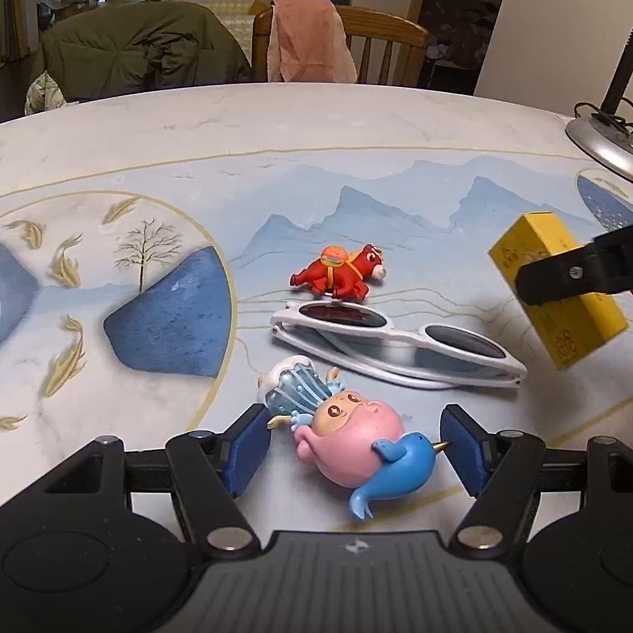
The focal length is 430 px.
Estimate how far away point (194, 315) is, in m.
0.211
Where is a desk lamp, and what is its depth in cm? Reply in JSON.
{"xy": [595, 134], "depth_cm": 49.5}
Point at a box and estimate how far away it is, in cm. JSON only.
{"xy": [570, 328], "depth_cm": 17.6}
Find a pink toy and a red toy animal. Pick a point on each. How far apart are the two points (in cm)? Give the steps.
Pink toy: pixel (342, 454), depth ≈ 13.1 cm
Red toy animal: pixel (339, 274), depth ≈ 22.9 cm
Gap in the image plane ≈ 6.6 cm
Depth gap = 22.9 − 13.1 = 9.8 cm
Total distance = √(gap in the image plane² + depth gap²) = √(6.6² + 9.8²) = 11.8 cm
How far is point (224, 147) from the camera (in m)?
0.332
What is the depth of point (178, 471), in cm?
8.2
